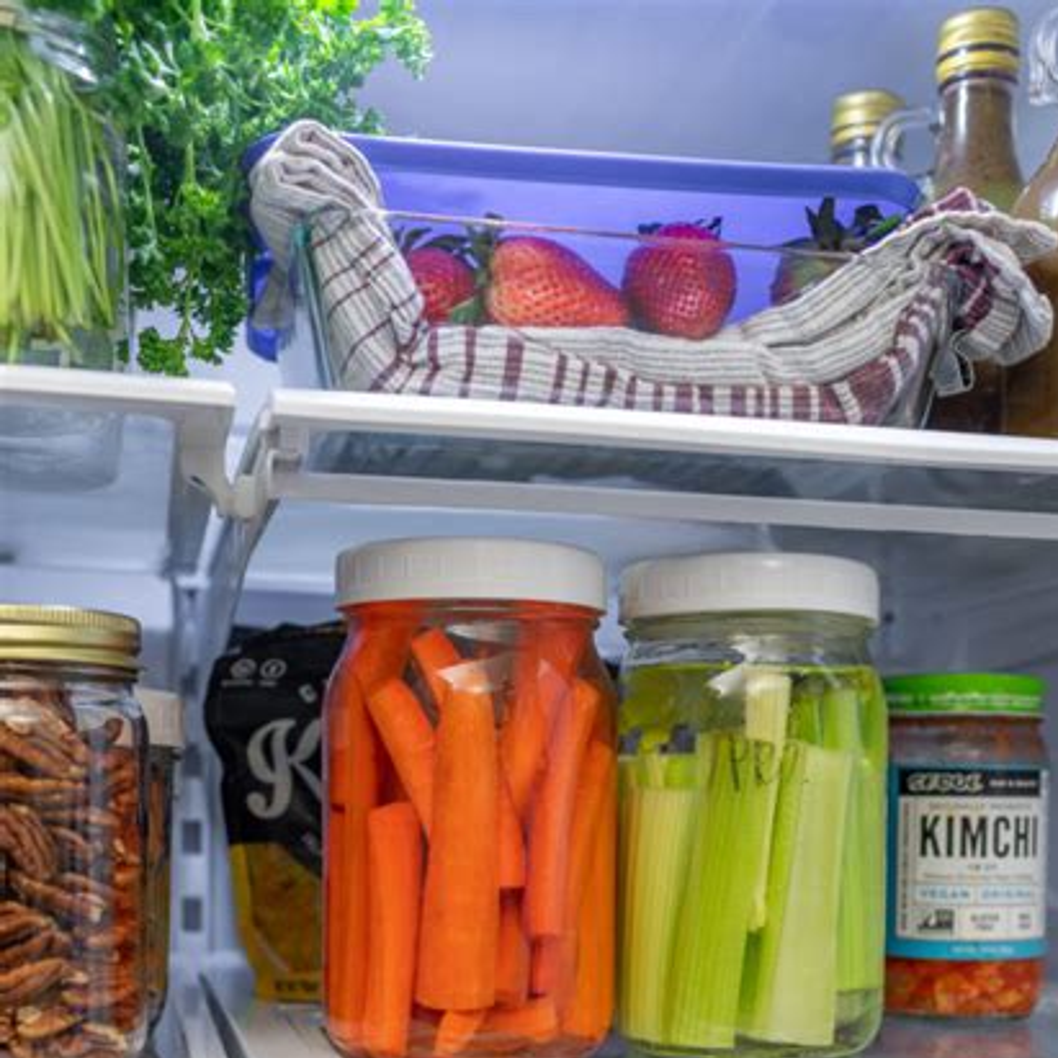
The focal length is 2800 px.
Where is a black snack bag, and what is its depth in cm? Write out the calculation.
Pixel: (274, 796)
Edge pixels: (269, 629), (281, 1000)
Span in the image = sqrt((281 - 269)^2 + (1000 - 629)^2) = 371 px
Real span: about 14.7 cm
Depth = focal length * real span / span in the image = 2800 * 14.7 / 371 = 110.9 cm
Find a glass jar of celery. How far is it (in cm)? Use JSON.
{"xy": [752, 812], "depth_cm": 94.2}
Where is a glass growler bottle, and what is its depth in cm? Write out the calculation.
Pixel: (969, 155)
Edge pixels: (969, 428), (974, 11)
Span in the image = sqrt((974 - 969)^2 + (428 - 11)^2) = 417 px
Real span: about 15.8 cm
Depth = focal length * real span / span in the image = 2800 * 15.8 / 417 = 106.1 cm
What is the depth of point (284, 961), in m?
1.103
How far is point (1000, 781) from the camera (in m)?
1.013
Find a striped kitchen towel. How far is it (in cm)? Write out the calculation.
Pixel: (737, 369)
Edge pixels: (274, 284), (1046, 338)
Span in the image = sqrt((1046 - 274)^2 + (338 - 284)^2) = 774 px
Real span: about 25.7 cm
Depth = focal length * real span / span in the image = 2800 * 25.7 / 774 = 93.0 cm
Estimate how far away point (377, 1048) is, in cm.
93.1
